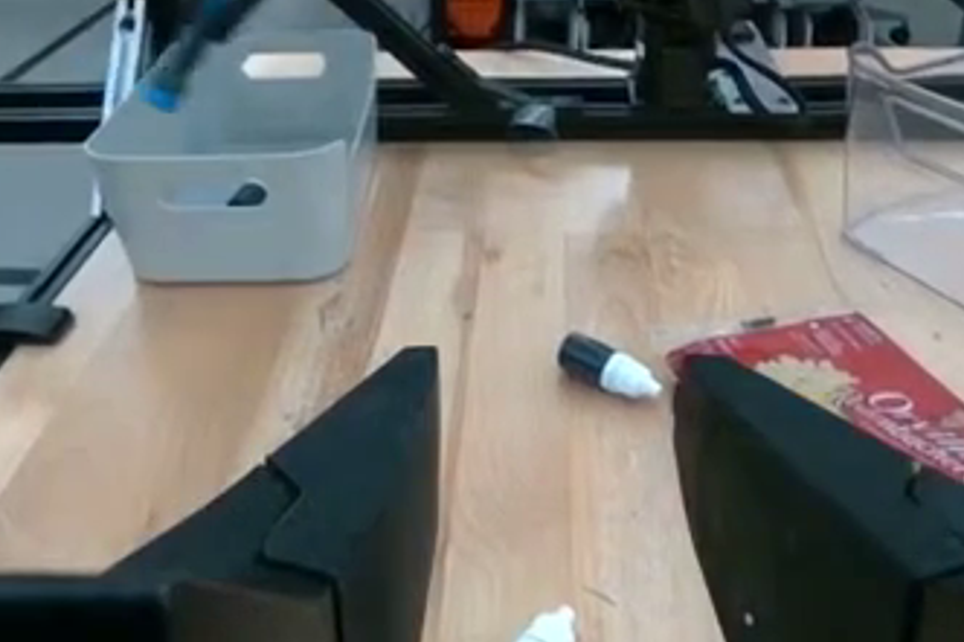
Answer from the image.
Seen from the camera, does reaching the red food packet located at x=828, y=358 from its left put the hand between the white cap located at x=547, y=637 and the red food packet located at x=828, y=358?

yes

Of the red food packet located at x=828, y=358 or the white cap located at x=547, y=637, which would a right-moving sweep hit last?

the red food packet

